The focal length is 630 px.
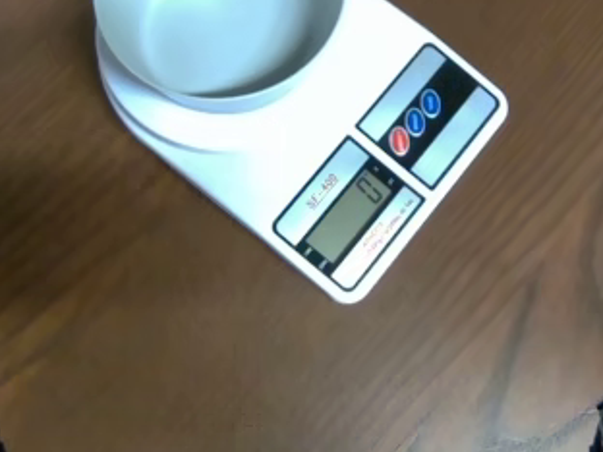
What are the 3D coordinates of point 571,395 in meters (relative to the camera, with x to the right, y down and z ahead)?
(0.145, 0.091, 0.338)

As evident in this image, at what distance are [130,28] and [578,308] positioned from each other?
11.17 inches

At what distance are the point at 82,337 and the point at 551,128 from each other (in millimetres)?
294

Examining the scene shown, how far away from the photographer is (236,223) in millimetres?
357

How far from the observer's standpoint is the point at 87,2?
387 mm

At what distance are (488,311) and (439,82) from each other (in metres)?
0.132

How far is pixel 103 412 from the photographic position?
13.11 inches

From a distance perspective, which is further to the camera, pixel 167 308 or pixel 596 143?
pixel 596 143

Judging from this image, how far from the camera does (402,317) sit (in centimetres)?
34.6

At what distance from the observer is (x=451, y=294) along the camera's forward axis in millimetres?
349

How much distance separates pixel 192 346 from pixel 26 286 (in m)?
0.099

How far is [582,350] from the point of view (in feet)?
1.125

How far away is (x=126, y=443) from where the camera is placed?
1.082 ft

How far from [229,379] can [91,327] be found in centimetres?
8.1

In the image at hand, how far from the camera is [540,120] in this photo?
0.372m

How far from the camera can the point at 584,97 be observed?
0.376m

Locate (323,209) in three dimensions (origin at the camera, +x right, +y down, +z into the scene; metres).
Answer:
(0.012, -0.009, 0.338)

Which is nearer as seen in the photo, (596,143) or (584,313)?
(584,313)

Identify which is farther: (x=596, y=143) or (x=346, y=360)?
(x=596, y=143)

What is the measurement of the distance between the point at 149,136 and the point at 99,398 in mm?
145

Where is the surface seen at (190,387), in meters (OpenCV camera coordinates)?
(-0.060, 0.087, 0.336)
